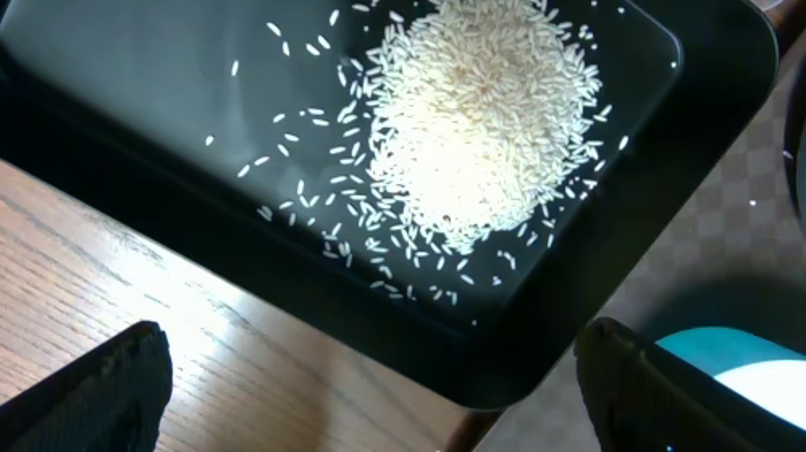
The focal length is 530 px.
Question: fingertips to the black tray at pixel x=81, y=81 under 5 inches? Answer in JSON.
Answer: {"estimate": false}

